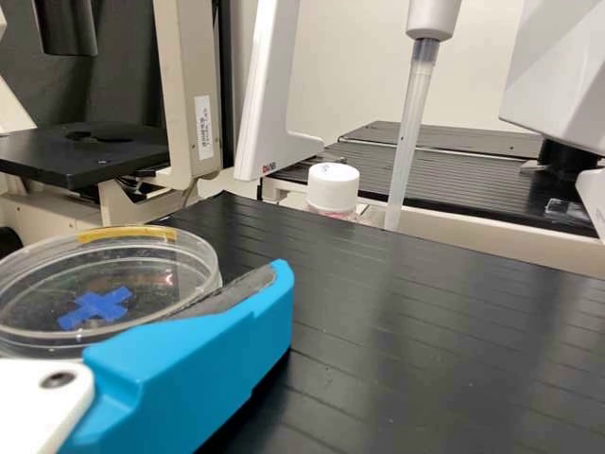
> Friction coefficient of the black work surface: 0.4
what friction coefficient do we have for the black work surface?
The black work surface has a friction coefficient of 0.4.
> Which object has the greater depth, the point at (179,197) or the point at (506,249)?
The point at (179,197)
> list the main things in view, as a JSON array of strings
["clear petri dish", "blue cross-shaped marker", "yellow strip", "blue gripper finger", "white-capped bottle", "translucent pipette tip", "black work surface", "white lab equipment"]
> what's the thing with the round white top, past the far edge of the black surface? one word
Bottle
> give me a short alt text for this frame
Blue gripper finger beside a petri dish on a lab bench
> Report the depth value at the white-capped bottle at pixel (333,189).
32.6 cm
